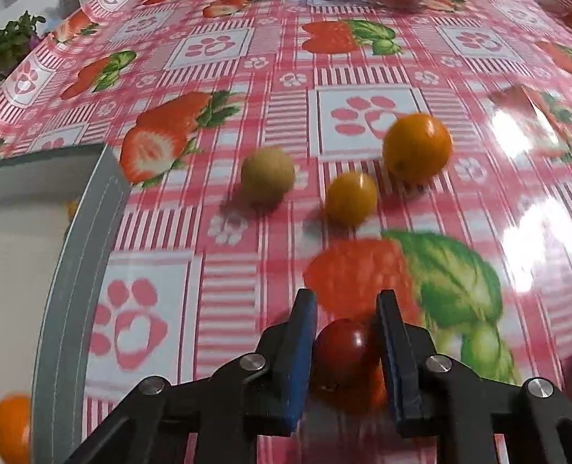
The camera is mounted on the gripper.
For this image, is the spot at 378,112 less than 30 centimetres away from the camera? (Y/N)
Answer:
Y.
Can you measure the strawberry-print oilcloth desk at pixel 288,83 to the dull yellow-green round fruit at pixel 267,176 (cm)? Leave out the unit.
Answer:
10.6
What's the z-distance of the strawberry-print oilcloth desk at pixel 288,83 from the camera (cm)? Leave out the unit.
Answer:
21.9
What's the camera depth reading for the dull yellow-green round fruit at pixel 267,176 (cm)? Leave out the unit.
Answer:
14.9
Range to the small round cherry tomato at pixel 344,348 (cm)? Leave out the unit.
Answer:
10.1
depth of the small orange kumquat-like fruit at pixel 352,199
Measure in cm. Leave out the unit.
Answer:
13.9
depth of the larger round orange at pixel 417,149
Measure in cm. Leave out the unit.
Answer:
13.9
